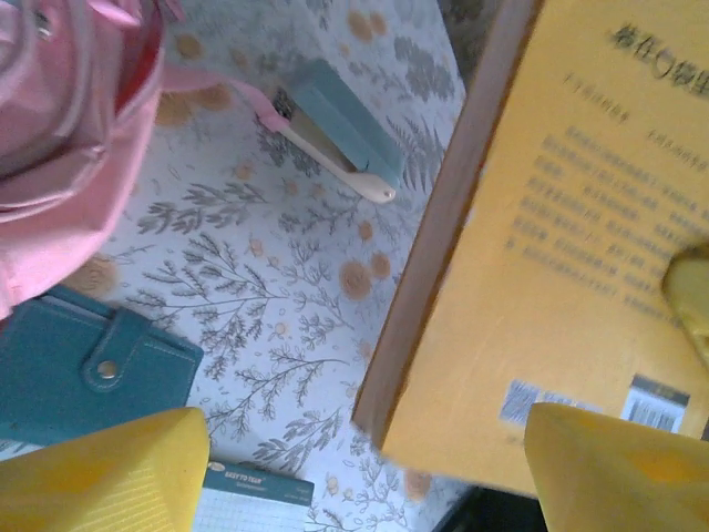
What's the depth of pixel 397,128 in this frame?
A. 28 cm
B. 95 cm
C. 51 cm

C. 51 cm

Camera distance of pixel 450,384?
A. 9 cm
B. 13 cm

B. 13 cm

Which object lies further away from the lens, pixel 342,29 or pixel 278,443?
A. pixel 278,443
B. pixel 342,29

B. pixel 342,29

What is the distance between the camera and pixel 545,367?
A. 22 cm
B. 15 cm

B. 15 cm

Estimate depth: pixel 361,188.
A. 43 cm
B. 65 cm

A. 43 cm

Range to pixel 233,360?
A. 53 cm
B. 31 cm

B. 31 cm

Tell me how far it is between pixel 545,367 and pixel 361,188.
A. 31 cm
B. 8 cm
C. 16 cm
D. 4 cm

A. 31 cm

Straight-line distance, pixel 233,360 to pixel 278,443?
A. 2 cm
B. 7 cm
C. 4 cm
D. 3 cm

B. 7 cm

